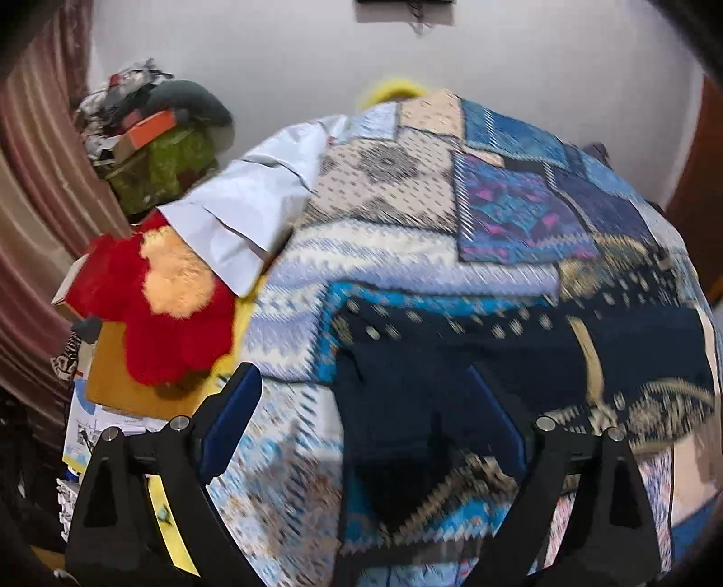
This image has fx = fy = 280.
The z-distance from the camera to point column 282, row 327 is 0.26 m.
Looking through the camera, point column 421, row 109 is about 0.49 m away.
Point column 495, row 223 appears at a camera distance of 0.36 m.
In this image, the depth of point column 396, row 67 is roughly 0.96 m.
